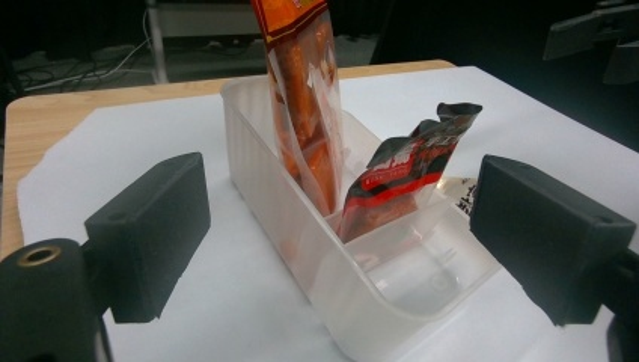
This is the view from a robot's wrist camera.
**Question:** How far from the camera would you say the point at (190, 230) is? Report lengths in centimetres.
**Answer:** Looks like 8.6 centimetres.

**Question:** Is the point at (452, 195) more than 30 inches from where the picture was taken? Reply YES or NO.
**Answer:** NO

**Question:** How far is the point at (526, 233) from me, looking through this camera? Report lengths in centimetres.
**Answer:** The camera is 8.1 centimetres from the point at (526, 233).

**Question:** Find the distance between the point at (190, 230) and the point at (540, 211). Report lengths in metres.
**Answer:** roughly 0.087 metres

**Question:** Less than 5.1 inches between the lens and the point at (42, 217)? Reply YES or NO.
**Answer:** NO

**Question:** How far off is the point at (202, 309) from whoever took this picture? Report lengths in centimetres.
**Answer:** Maybe 22.2 centimetres.

